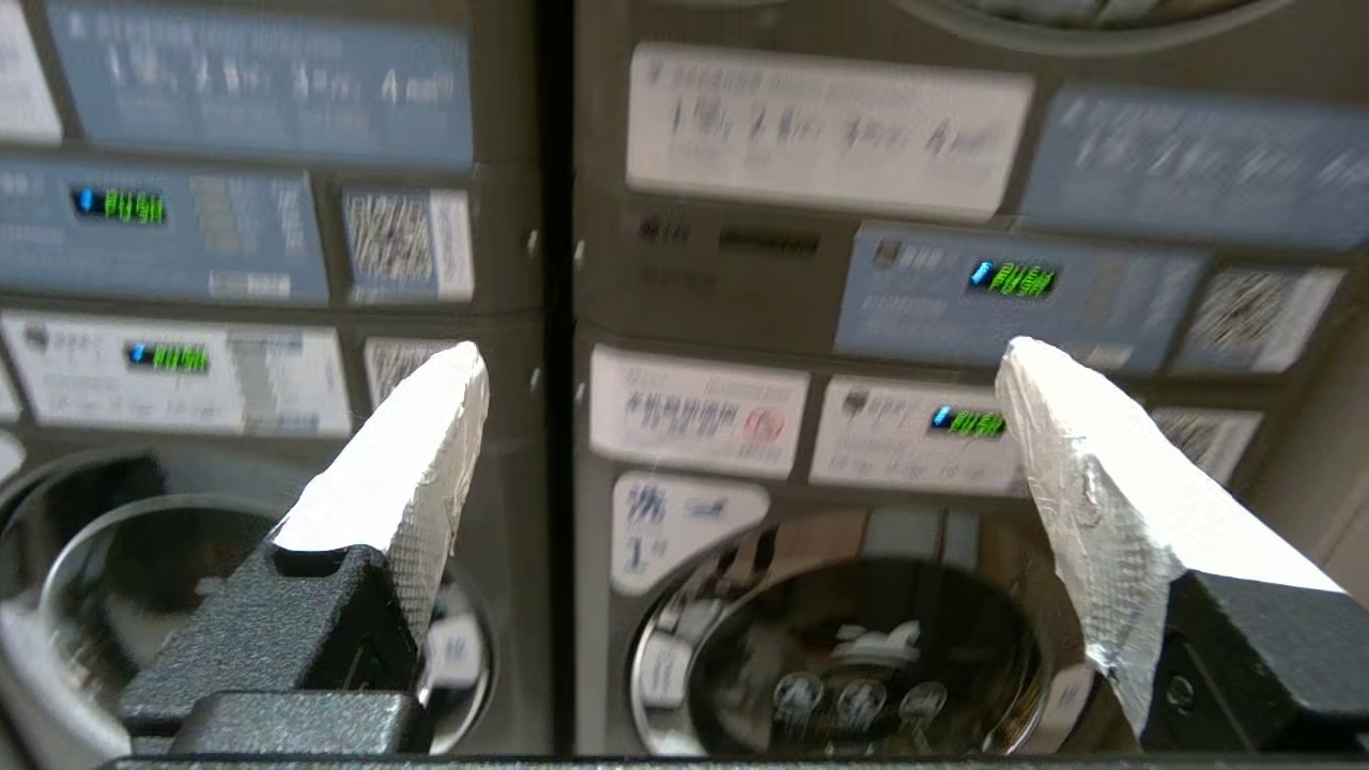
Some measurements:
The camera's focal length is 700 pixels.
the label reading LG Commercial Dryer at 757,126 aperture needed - 10.3 cm.
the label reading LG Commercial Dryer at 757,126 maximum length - 28.7 cm.
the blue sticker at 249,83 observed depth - 50.8 cm.
